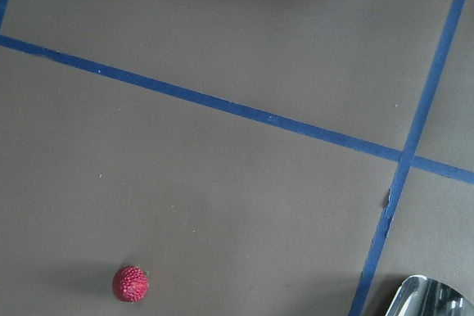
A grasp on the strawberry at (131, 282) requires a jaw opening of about 0.031 m.
